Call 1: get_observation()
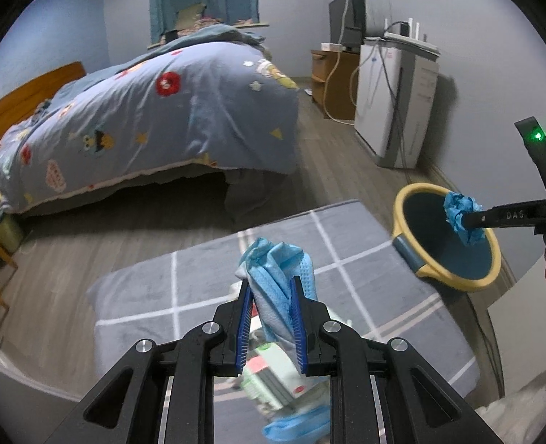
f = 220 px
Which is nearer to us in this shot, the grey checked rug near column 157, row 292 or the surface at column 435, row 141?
The grey checked rug near column 157, row 292 is closer to the camera.
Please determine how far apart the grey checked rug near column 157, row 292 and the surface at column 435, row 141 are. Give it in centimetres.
I'd say 117.2 cm.
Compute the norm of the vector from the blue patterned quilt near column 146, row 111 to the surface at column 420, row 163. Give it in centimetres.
Around 119.4 cm.
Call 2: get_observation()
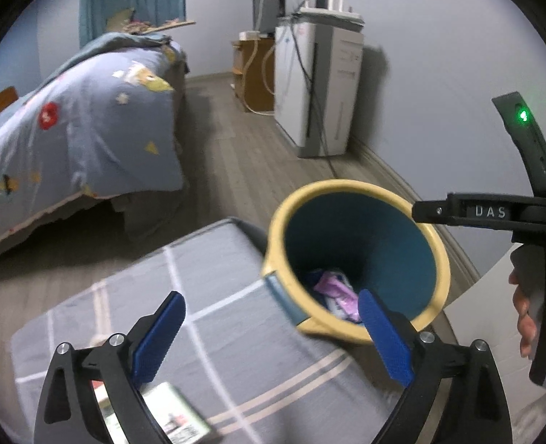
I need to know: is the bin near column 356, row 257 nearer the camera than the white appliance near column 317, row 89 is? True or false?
True.
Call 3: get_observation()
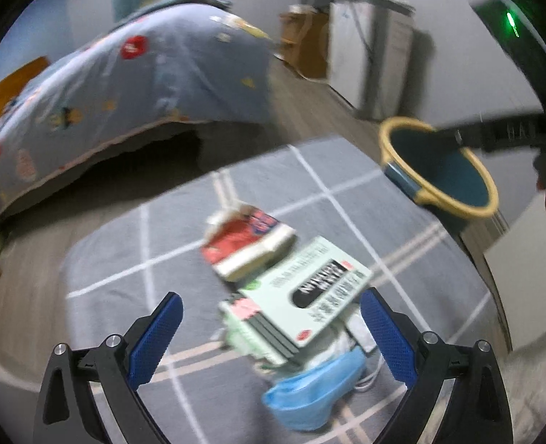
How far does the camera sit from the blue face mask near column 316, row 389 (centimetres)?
It's about 10.8 cm away.
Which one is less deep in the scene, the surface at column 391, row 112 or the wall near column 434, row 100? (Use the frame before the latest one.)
The wall near column 434, row 100 is closer to the camera.
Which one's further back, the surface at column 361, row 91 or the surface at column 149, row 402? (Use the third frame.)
The surface at column 361, row 91 is deeper.
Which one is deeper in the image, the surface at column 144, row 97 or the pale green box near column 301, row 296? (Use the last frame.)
That would be the surface at column 144, row 97.
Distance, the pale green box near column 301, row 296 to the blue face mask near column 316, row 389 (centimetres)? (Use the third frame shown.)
That's roughly 7.7 cm.
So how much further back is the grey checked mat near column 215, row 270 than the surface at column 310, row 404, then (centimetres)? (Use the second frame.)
It's 10.8 cm deeper.
